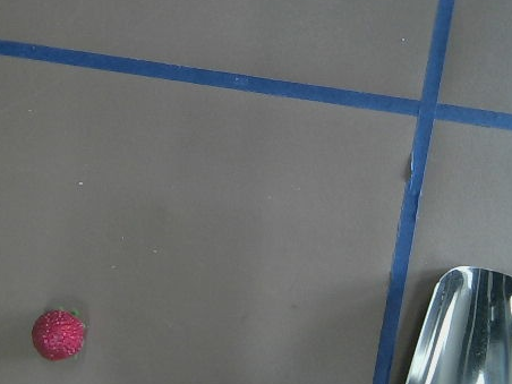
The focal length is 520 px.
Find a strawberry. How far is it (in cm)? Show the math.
Position in the image: (58, 332)
Endpoints: (32, 334), (84, 334)
Span in the image = 84 - 32 = 52 px
Physical span ~ 3.1 cm
Distance = focal length * physical span / span in the image = 520 * 3.1 / 52 = 31.0 cm
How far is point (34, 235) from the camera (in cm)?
34.8
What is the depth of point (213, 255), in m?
0.341
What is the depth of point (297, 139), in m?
0.337
